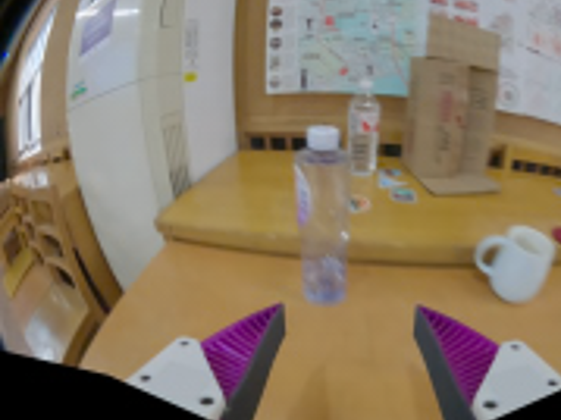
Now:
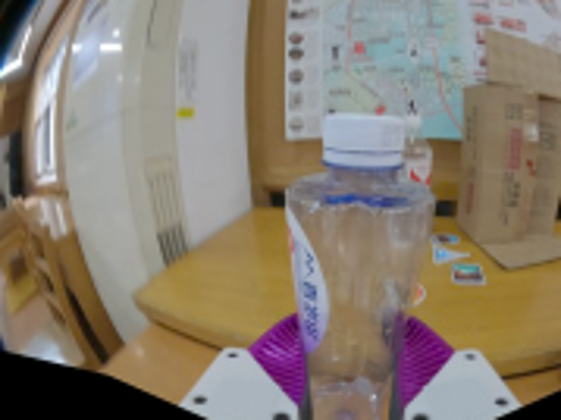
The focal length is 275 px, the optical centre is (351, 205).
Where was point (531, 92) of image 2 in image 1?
[464, 65]
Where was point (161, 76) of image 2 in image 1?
[172, 50]
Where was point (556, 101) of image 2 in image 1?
[489, 72]
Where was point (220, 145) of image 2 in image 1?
[214, 101]
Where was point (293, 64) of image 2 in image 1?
[273, 32]
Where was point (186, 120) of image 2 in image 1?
[190, 83]
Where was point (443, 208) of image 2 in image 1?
[391, 149]
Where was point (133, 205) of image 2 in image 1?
[148, 152]
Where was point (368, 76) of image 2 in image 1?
[335, 44]
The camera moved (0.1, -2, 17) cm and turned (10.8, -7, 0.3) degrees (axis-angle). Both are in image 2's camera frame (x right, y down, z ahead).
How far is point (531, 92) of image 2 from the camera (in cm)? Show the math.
In image 1: (464, 65)
Lens distortion: too large to triangulate
Estimated depth: about 38.3 cm
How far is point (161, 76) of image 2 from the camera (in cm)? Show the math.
In image 1: (172, 50)
Lens distortion: too large to triangulate
Estimated depth: about 35.1 cm
